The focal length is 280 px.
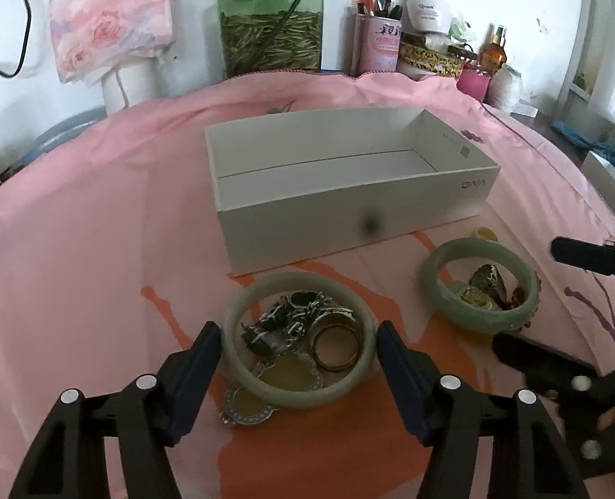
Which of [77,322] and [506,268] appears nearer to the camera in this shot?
[77,322]

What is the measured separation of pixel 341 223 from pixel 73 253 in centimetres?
18.2

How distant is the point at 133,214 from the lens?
0.574ft

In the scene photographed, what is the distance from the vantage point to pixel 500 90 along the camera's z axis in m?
0.368

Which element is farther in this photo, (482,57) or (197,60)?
(482,57)

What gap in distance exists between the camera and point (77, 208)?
0.177m

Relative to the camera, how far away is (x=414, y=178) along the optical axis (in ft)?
0.454

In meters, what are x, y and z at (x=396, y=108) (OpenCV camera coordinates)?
(0.075, -0.117, 0.207)

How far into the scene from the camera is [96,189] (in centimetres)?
19.2

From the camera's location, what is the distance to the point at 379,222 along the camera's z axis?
0.157m

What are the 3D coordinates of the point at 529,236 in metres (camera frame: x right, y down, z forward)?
(0.185, -0.011, 0.182)

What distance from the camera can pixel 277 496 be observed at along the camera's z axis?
0.263 ft

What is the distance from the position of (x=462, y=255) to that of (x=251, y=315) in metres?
0.135

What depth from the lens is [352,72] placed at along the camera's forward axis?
1.172ft

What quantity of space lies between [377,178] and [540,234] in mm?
156

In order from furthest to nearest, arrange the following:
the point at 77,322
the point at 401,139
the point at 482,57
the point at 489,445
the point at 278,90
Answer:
the point at 482,57 > the point at 278,90 > the point at 401,139 > the point at 77,322 > the point at 489,445

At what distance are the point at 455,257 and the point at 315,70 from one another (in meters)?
0.265

